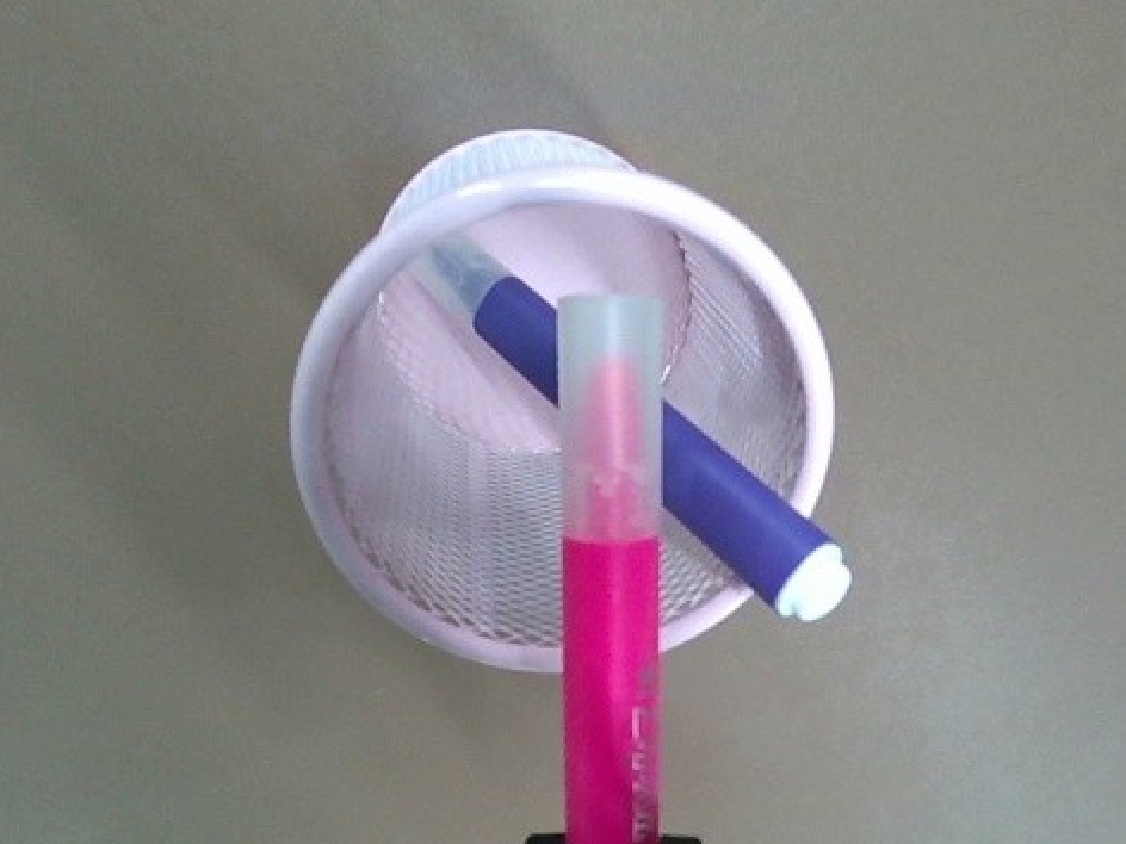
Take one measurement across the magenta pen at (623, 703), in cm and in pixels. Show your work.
Physical size ≈ 1.4 cm
Opposite edges: (564, 703), (659, 703)
Apparent size = 659 − 564 = 95 px
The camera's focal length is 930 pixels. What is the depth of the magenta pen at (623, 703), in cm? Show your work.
Depth = focal length × physical size / apparent size = 930 × 1.4 / 95 = 13.7 cm
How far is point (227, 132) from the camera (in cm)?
20.2
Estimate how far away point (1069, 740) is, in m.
0.366
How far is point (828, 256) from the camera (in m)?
0.246
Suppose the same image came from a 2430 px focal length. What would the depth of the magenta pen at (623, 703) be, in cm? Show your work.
Depth = focal length × physical size / apparent size = 2430 × 1.4 / 95 = 35.8 cm
